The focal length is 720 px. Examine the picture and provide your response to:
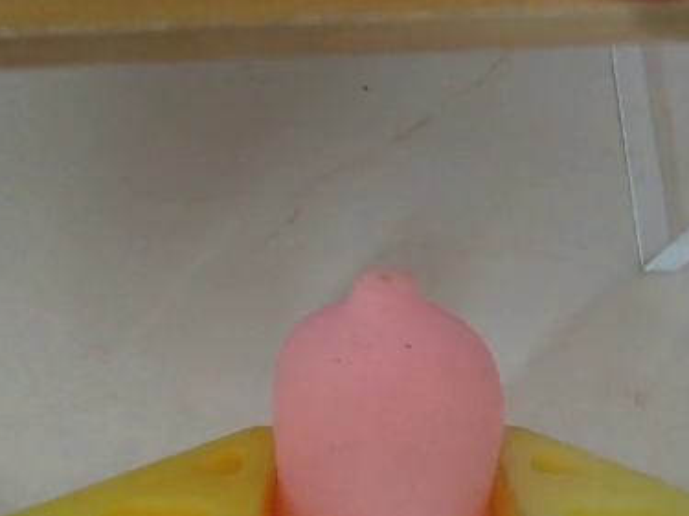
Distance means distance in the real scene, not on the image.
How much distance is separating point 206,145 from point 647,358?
184 millimetres

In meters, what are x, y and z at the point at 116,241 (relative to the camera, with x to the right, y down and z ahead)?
(-0.087, -0.007, 0.281)

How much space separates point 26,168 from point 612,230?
231mm

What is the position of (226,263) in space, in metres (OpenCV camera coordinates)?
(-0.044, 0.002, 0.274)

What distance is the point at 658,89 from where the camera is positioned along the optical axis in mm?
279

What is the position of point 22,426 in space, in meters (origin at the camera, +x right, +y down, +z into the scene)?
(-0.113, 0.059, 0.264)

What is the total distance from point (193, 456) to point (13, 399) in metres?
0.211

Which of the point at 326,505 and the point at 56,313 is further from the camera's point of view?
the point at 56,313

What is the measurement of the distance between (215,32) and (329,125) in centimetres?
17.2

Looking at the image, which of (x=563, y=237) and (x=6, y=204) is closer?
(x=563, y=237)

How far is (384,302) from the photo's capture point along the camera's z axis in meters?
0.085

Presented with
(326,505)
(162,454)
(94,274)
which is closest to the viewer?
(326,505)

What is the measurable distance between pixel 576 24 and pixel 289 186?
179mm

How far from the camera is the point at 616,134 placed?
0.905 feet

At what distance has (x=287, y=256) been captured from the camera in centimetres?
27.3

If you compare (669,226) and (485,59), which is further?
(485,59)

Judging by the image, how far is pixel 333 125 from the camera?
0.941 ft

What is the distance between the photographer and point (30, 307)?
0.276 metres

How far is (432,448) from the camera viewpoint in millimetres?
75

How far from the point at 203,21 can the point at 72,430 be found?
0.191 m

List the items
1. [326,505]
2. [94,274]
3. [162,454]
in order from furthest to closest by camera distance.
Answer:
[94,274] → [162,454] → [326,505]

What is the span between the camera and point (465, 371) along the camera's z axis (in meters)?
0.080

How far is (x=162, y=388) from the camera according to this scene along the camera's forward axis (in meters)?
0.263
